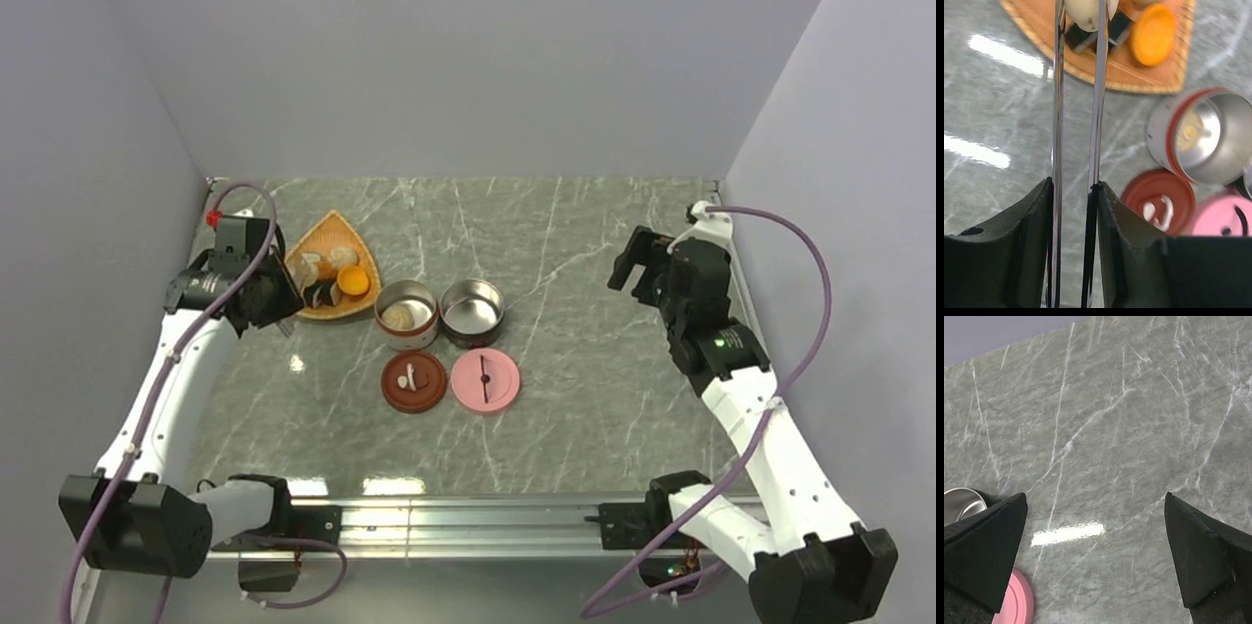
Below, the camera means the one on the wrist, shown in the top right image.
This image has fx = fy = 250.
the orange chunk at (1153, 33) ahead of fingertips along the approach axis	20.0 cm
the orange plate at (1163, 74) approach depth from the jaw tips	18.8 cm
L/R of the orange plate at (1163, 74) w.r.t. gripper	right
